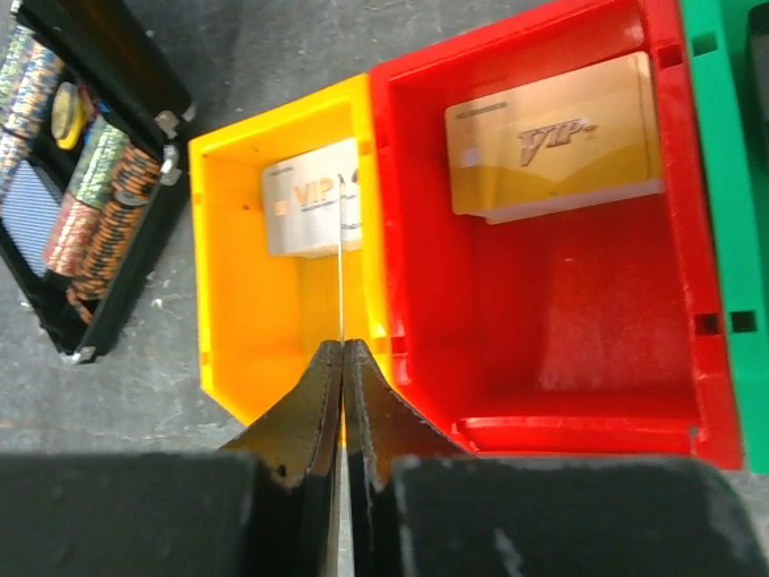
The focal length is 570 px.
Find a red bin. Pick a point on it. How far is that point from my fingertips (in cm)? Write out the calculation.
Where the fingertips would meet: pixel (344, 351), depth ≈ 14.9 cm
Red bin: pixel (558, 341), depth ≈ 27.7 cm
Ahead = object depth - fingertip depth = 27.7 - 14.9 = 12.8 cm
Right of the fingertips ≈ 10.4 cm
Down from the fingertips ≈ 1.0 cm
Total distance = sqrt(ahead^2 + right^2 + down^2) = sqrt(12.8^2 + 10.4^2 + 1.0^2) = 16.5 cm
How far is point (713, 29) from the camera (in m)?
0.18
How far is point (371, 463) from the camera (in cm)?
7.1
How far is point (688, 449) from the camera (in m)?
0.21
